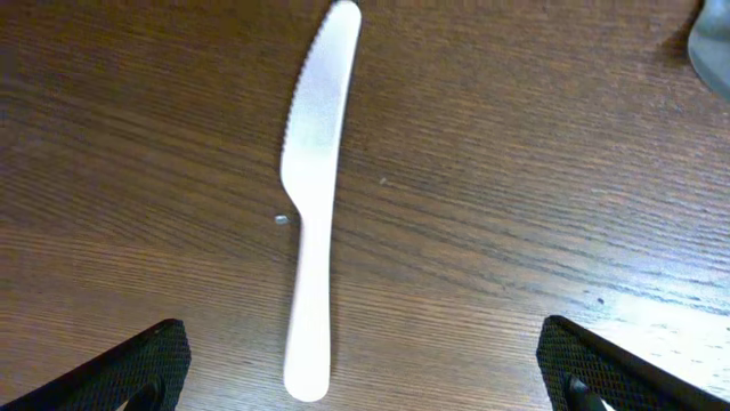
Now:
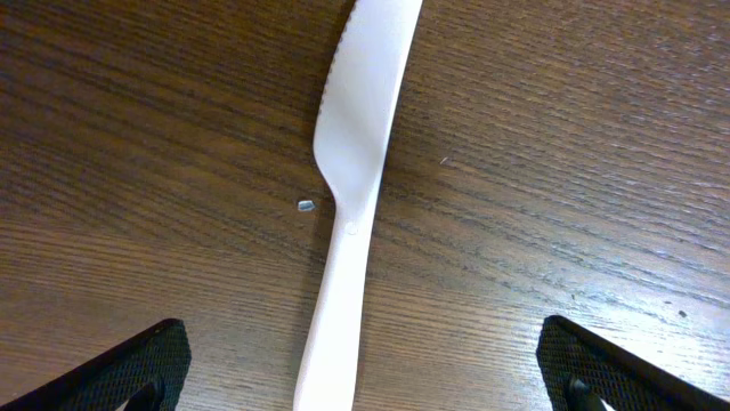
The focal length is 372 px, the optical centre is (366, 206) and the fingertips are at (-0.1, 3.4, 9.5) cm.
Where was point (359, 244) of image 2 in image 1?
[321, 249]
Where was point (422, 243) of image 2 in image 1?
[373, 247]
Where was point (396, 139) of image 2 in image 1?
[344, 167]
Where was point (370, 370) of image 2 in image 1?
[342, 349]
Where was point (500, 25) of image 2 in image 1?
[415, 76]
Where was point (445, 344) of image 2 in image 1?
[401, 328]
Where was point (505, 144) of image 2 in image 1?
[431, 166]
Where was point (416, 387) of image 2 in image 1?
[382, 364]
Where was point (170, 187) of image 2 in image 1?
[182, 209]
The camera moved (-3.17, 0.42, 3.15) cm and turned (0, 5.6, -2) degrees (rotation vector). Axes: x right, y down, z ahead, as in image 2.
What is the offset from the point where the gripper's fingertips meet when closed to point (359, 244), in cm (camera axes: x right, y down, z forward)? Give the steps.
Same point in image 1: (321, 249)
Lens distortion: small
With the camera's turn undone = (321, 249) rotated by (0, -5.6, 2) degrees = (282, 247)
Disparity in x = 282 - 359 = -77 px
Pixels from centre = 282 - 366 = -84 px
Depth = (focal length * move right - pixels from centre * move ahead) / disparity = (372 * (-3.17) - (-84) * 3.15) / (-77) = (-1179.24 - (-264.6)) / (-77) = -914.64 / (-77) = 11.9 cm
Right of the camera = (x - centre x) * depth / focal length = (359 - 366) * 11.9 / 372 = -0.2 cm
Down from the camera = (y - centre y) * depth / focal length = (244 - 206) * 11.9 / 372 = 1.2 cm
From the fingertips = (right, down, depth) - fingertips = (-0.2, 1.2, 11.9) - (-0.1, 3.4, 9.5) = (-0.1, -2.2, 2.4) cm
Between the fingers? no
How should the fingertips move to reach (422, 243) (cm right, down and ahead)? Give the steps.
Same point in image 1: (373, 247)
Lens distortion: small
With the camera's turn undone = (373, 247) rotated by (0, -5.6, 2) degrees = (335, 247)
Disparity in x = 335 - 422 = -87 px
Pixels from centre = 335 - 366 = -31 px
Depth = (focal length * move right - pixels from centre * move ahead) / disparity = (372 * (-3.17) - (-31) * 3.15) / (-87) = (-1179.24 - (-97.65)) / (-87) = -1081.59 / (-87) = 12.4 cm
Right of the camera = (x - centre x) * depth / focal length = (422 - 366) * 12.4 / 372 = 1.9 cm
Down from the camera = (y - centre y) * depth / focal length = (243 - 206) * 12.4 / 372 = 1.2 cm
From the fingertips = (right, down, depth) - fingertips = (1.9, 1.2, 12.4) - (-0.1, 3.4, 9.5) = (2.0, -2.2, 2.9) cm
Between the fingers? no
